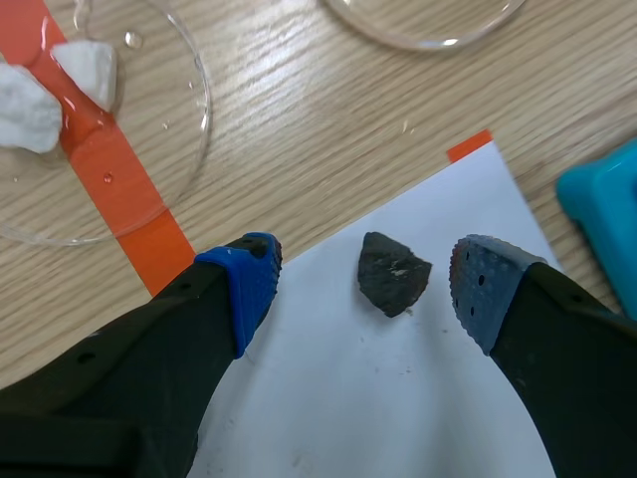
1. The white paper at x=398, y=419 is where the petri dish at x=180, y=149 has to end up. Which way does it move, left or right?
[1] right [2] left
[1]
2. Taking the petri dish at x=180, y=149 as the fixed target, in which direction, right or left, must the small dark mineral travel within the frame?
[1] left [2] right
[1]
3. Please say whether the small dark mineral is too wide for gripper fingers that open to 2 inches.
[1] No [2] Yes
[1]
